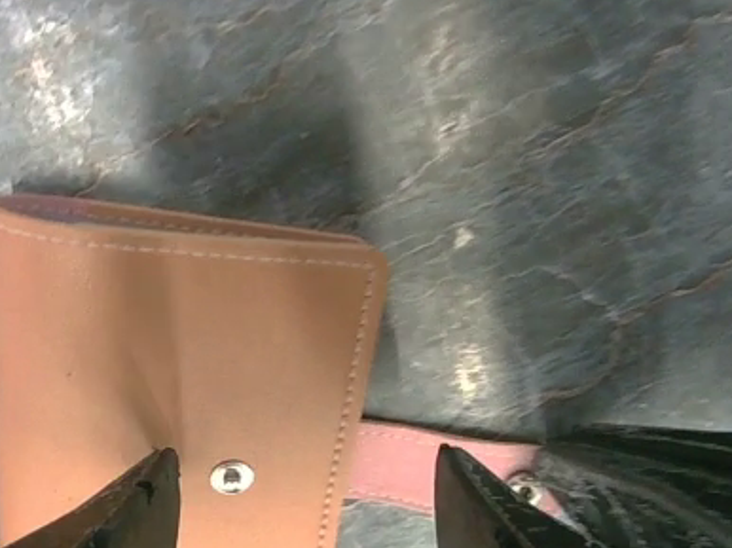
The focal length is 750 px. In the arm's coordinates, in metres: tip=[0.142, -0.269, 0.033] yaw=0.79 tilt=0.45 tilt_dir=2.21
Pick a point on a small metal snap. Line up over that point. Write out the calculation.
Small metal snap: pixel (232, 476)
Going straight down, the gripper lands at: (301, 452)
Gap right in the image ≈ -0.015 m
Gap up in the image ≈ -0.003 m
Image right, in the arm's axes = (cos(yaw), sin(yaw)) = (cos(0.79), sin(0.79)) = (0.704, 0.710)
Image up, in the arm's axes = (-sin(yaw), cos(yaw)) = (-0.710, 0.704)
Move = gap right * image right + gap up * image up = -0.015 * (0.704, 0.710) + (-0.003) * (-0.710, 0.704) = (-0.008, -0.013) m
Target = tip + move = (0.142, -0.269) + (-0.008, -0.013) = (0.134, -0.282) m
Length of the move = sqrt((-0.008)^2 + (-0.013)^2) = 0.015 m
Lined up before the move (within 0.02 m)? 0.015 < 0.02, so yes
